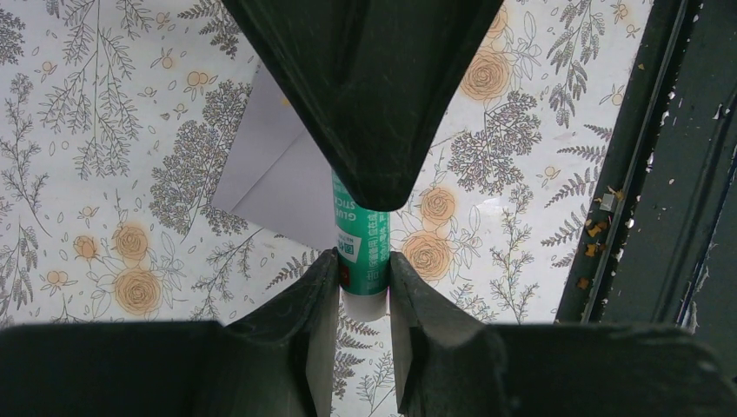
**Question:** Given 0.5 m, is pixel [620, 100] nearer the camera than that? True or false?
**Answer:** True.

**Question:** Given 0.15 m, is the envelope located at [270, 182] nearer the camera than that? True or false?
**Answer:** False.

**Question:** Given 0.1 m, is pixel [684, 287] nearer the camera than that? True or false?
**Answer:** False.

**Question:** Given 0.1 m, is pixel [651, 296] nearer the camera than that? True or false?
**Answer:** False.

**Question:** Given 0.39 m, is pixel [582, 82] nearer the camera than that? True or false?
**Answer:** True.

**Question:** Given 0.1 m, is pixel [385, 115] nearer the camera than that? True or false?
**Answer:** True.

